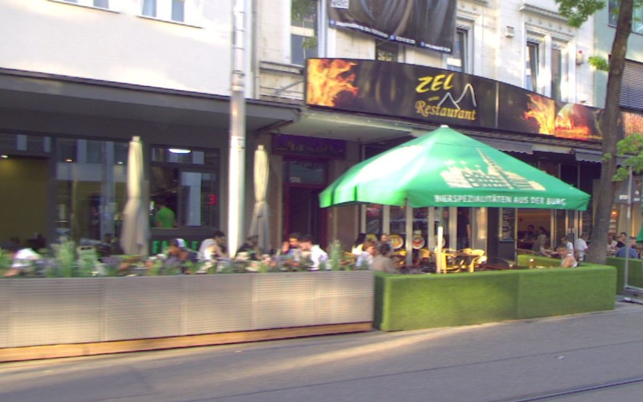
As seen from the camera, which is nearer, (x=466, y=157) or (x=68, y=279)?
(x=68, y=279)

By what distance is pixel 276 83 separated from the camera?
14.5 metres

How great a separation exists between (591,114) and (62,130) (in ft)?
42.1

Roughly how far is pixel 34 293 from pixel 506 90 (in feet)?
37.0

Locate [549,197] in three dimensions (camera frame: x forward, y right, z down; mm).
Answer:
(10505, 4085, -67)

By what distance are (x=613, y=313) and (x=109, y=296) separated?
27.3ft

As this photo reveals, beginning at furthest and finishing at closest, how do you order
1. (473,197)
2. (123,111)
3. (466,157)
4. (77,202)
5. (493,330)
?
(77,202) → (123,111) → (466,157) → (473,197) → (493,330)

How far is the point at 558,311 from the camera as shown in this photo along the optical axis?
10.8m

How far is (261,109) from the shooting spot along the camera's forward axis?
38.2 feet

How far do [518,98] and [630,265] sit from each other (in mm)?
4669

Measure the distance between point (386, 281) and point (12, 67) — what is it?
6.63 meters

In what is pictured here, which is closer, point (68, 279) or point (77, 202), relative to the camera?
point (68, 279)

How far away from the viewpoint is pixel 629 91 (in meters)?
19.9

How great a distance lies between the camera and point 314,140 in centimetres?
1468

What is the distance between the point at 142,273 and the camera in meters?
7.77

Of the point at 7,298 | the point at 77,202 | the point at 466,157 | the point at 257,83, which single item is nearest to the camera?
the point at 7,298

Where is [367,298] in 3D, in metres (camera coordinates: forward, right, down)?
(9.10, 0.71, 1.42)

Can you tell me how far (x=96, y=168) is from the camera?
18.5 metres

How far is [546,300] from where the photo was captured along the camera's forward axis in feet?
35.5

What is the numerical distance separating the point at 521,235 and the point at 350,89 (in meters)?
10.7

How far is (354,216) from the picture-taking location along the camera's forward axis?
15366 millimetres

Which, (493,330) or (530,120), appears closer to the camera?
(493,330)

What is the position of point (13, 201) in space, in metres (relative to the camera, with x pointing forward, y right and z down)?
(17.58, -8.47, 0.04)
